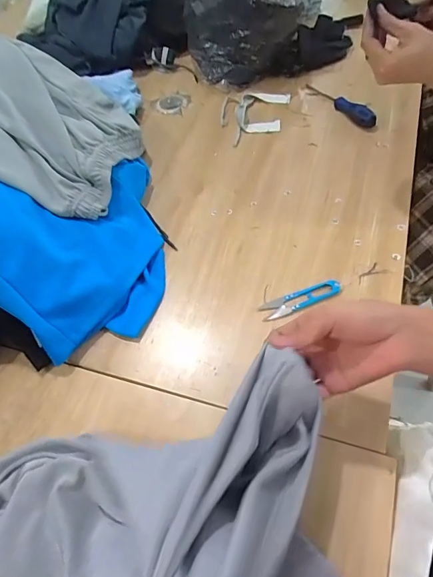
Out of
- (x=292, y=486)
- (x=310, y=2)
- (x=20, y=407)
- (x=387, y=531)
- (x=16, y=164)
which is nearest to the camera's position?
(x=292, y=486)

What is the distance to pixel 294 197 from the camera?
713mm

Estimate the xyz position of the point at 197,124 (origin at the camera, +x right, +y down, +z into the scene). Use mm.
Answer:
(-40, -341, 853)

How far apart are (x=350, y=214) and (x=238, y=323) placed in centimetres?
27.6

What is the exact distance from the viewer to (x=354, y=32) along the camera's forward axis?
0.95 metres

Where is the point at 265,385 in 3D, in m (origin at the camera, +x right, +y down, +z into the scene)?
(0.046, 0.091, 0.385)

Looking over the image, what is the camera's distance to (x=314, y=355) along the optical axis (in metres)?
0.44

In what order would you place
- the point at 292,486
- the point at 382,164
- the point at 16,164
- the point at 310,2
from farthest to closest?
the point at 310,2, the point at 382,164, the point at 16,164, the point at 292,486

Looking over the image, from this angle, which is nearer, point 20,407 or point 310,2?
point 20,407

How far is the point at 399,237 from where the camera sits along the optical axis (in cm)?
64.1

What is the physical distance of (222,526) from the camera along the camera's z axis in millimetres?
352

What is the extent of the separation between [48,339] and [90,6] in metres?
0.84

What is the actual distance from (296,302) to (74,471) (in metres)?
0.35

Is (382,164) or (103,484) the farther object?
(382,164)

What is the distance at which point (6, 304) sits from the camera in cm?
52.2

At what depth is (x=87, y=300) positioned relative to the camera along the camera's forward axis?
0.57 m

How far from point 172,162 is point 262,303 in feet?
1.17

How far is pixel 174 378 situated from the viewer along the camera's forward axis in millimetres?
543

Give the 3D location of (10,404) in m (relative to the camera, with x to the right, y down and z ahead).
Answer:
(-0.272, 0.154, 0.542)

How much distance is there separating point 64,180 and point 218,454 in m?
0.46

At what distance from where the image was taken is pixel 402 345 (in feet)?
1.27

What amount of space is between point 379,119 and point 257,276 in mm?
434

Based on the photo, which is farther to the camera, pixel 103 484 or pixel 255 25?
pixel 255 25
